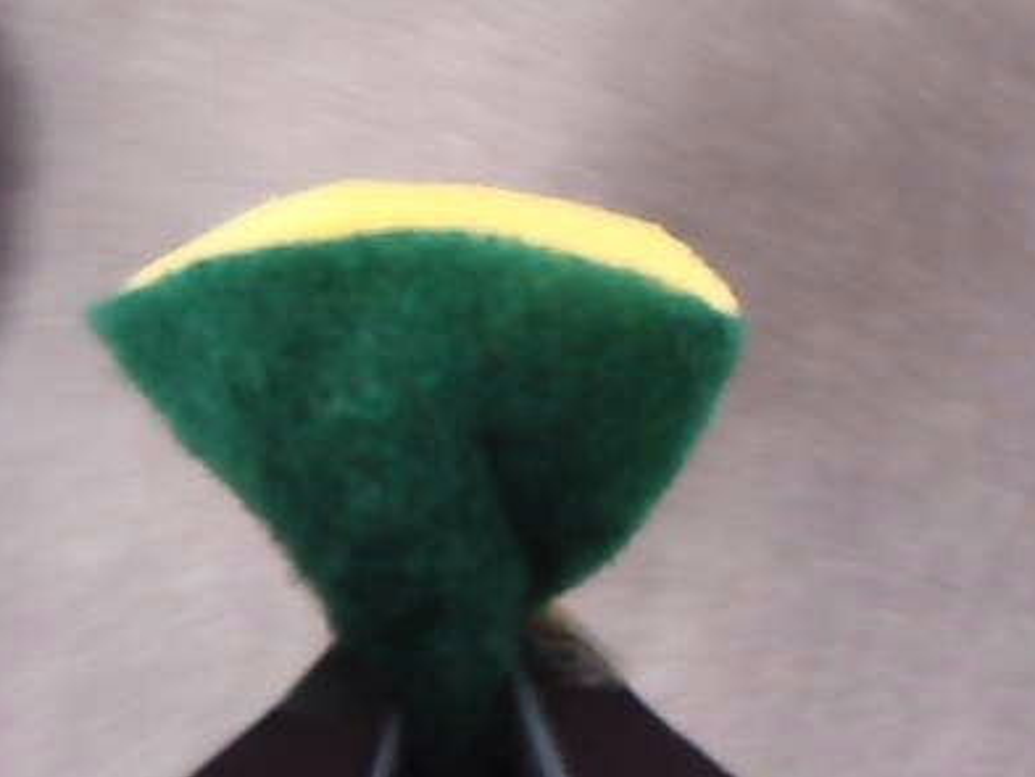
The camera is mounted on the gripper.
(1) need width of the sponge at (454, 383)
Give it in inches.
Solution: Something like 1.8 inches.
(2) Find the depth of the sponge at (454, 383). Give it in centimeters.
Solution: It's 9.9 centimeters away.
